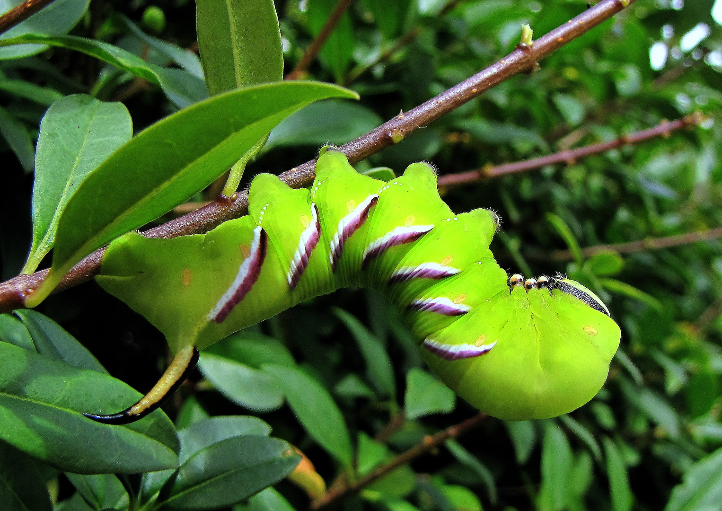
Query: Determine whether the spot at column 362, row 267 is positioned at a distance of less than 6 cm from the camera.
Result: No.
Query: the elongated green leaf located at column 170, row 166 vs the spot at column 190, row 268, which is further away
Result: The spot at column 190, row 268.
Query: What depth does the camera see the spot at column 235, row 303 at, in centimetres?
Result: 12.3 cm.
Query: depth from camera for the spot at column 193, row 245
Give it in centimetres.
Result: 12.1 cm.
